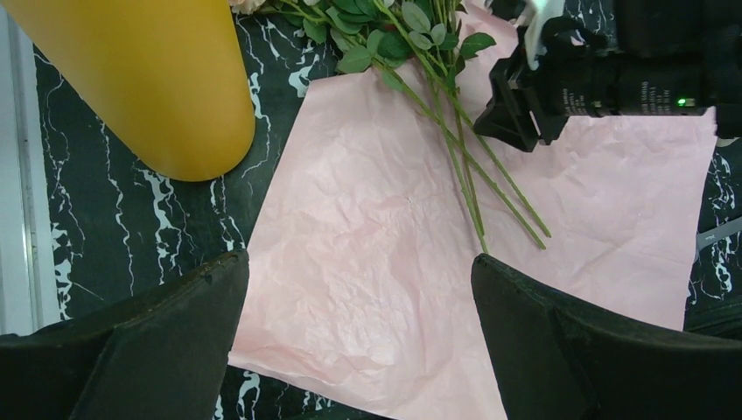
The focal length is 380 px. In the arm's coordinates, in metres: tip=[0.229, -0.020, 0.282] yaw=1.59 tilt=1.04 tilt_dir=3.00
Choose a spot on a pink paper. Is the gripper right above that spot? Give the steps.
Pink paper: at (359, 323)
Where the gripper would land: (297, 263)
Gap right in the image ≈ 0.065 m
Gap up in the image ≈ -0.063 m
Image right, in the arm's axes = (cos(yaw), sin(yaw)) = (cos(1.59), sin(1.59)) = (-0.019, 1.000)
Image up, in the arm's axes = (-sin(yaw), cos(yaw)) = (-1.000, -0.019)
Move = gap right * image right + gap up * image up = 0.065 * (-0.019, 1.000) + (-0.063) * (-1.000, -0.019) = (0.062, 0.066) m
Target = tip + move = (0.229, -0.020) + (0.062, 0.066) = (0.291, 0.046) m
Length of the move = sqrt(0.062^2 + 0.066^2) = 0.091 m
Lined up (within 0.02 m)? 0.091 >= 0.02, so no
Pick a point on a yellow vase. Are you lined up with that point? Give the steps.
Yellow vase: at (145, 54)
Where the gripper would land: (297, 263)
Gap right in the image ≈ -0.094 m
Gap up in the image ≈ 0.095 m
Image right, in the arm's axes = (cos(yaw), sin(yaw)) = (cos(1.59), sin(1.59)) = (-0.019, 1.000)
Image up, in the arm's axes = (-sin(yaw), cos(yaw)) = (-1.000, -0.019)
Move = gap right * image right + gap up * image up = -0.094 * (-0.019, 1.000) + 0.095 * (-1.000, -0.019) = (-0.093, -0.096) m
Target = tip + move = (0.229, -0.020) + (-0.093, -0.096) = (0.136, -0.116) m
Length of the move = sqrt((-0.093)^2 + (-0.096)^2) = 0.134 m
Lined up (within 0.02 m)? 0.134 >= 0.02, so no
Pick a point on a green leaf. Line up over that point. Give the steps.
Green leaf: at (478, 41)
Where the gripper would land: (297, 263)
Gap right in the image ≈ 0.176 m
Gap up in the image ≈ 0.233 m
Image right, in the arm's axes = (cos(yaw), sin(yaw)) = (cos(1.59), sin(1.59)) = (-0.019, 1.000)
Image up, in the arm's axes = (-sin(yaw), cos(yaw)) = (-1.000, -0.019)
Move = gap right * image right + gap up * image up = 0.176 * (-0.019, 1.000) + 0.233 * (-1.000, -0.019) = (-0.236, 0.172) m
Target = tip + move = (0.229, -0.020) + (-0.236, 0.172) = (-0.007, 0.152) m
Length of the move = sqrt((-0.236)^2 + 0.172^2) = 0.292 m
Lined up before moving (within 0.02 m)? 0.292 >= 0.02, so no
